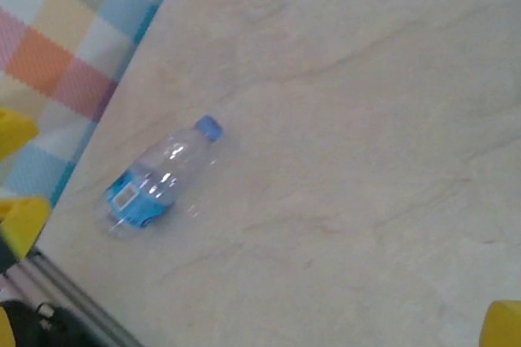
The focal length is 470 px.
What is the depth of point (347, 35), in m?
0.538
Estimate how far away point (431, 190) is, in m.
0.400
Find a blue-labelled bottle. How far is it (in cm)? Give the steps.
Pixel: (149, 188)
Endpoints: (105, 231), (215, 121)
Apparent span = sqrt((215 - 105)^2 + (231 - 121)^2) = 156 px
Real span ≈ 19.7 cm
Depth = focal length * real span / apparent span = 470 * 19.7 / 156 = 59.4 cm
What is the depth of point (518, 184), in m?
0.359
